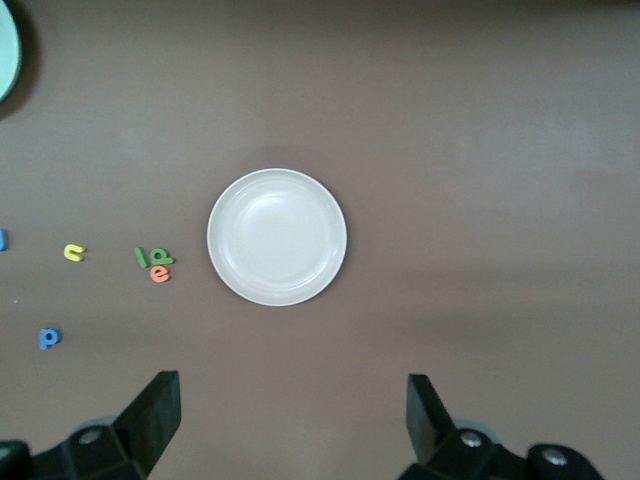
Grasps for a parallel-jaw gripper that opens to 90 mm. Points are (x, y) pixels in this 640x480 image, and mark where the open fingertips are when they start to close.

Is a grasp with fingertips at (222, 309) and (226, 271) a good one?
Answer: No

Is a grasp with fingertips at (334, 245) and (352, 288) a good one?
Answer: No

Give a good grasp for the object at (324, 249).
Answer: [[267, 272], [267, 310]]

